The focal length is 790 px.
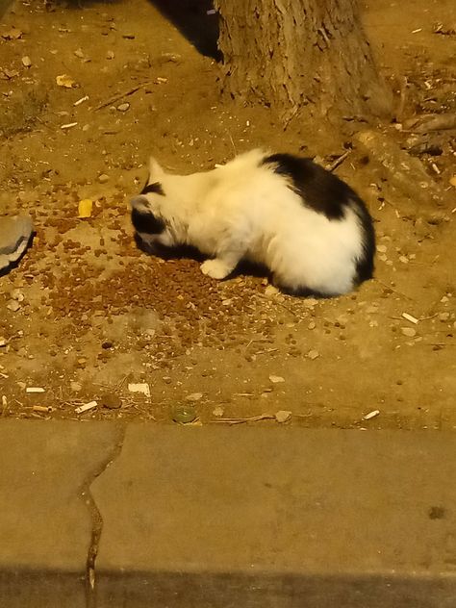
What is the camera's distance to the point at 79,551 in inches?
86.0

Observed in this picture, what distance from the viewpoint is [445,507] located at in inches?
89.4

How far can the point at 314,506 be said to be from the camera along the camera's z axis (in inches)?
89.4

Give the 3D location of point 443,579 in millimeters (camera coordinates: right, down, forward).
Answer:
(577, 740, 2111)

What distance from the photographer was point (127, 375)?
2918 mm

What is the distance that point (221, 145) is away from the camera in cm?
394

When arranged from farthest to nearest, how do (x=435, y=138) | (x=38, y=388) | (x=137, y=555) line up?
(x=435, y=138)
(x=38, y=388)
(x=137, y=555)

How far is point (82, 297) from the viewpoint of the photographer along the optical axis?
10.6 feet

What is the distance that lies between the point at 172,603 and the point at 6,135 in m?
2.84

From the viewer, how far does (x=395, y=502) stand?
2287 millimetres

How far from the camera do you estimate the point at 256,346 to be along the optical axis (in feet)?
9.91

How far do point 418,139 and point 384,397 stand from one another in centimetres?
167

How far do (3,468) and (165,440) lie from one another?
50 cm

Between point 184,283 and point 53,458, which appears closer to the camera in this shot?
point 53,458

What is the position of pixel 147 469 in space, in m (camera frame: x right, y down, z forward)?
(-0.25, 0.51, 2.40)

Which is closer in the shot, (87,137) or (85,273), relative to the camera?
(85,273)

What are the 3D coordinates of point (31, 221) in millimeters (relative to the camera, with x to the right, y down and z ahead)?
(-889, -372, 3555)

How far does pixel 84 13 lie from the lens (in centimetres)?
507

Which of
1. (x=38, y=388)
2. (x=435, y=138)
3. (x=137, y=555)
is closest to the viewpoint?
(x=137, y=555)

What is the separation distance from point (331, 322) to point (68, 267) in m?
1.16

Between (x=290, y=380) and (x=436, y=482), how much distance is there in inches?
28.1

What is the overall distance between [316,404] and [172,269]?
0.98 metres
